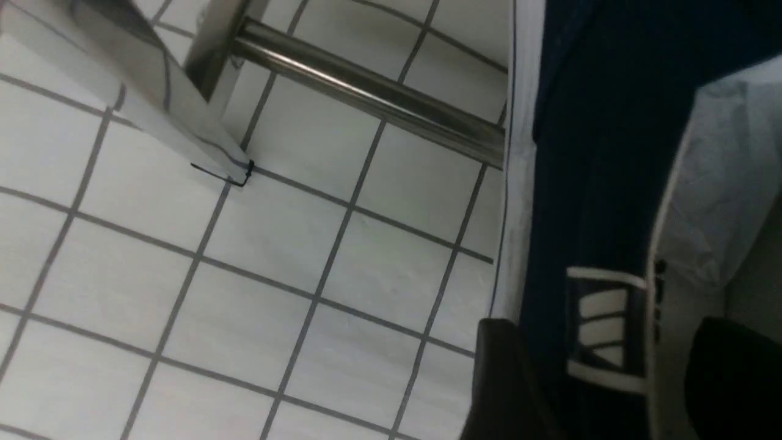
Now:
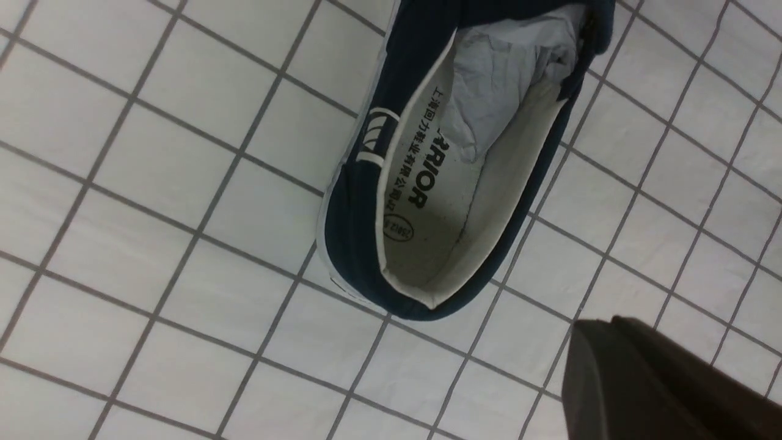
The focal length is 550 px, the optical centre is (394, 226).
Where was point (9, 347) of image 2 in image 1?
out of view
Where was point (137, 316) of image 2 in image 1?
out of view
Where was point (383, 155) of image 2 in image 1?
moved
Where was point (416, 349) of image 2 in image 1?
out of view
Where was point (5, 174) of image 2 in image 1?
out of view
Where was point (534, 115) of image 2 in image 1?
out of view
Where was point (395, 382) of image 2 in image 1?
out of view
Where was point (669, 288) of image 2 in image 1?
out of view
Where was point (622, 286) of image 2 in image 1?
out of view
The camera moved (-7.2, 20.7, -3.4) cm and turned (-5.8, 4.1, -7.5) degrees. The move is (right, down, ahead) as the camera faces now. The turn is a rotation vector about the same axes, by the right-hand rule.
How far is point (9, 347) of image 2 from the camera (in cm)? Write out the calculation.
Same point in image 1: out of view, so can't triangulate
Depth by eye ≈ 22.6 cm
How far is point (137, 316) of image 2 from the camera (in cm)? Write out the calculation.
Same point in image 1: out of view, so can't triangulate
Depth by eye ≈ 23.8 cm
